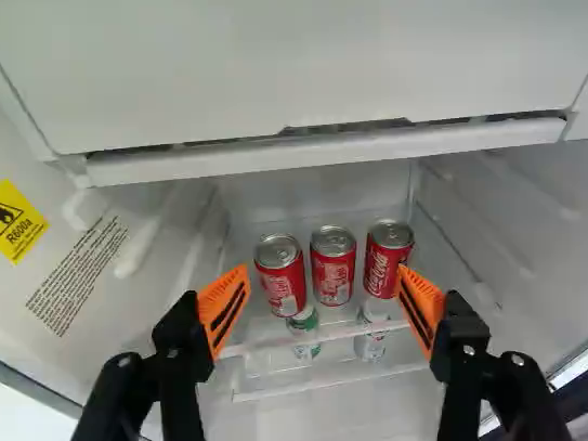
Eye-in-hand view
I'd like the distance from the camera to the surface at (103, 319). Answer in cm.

Its depth is about 19.3 centimeters.

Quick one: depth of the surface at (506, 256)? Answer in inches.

I'd estimate 11.5 inches.

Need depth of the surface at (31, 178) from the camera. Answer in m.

0.154 meters.

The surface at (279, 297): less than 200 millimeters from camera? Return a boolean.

False

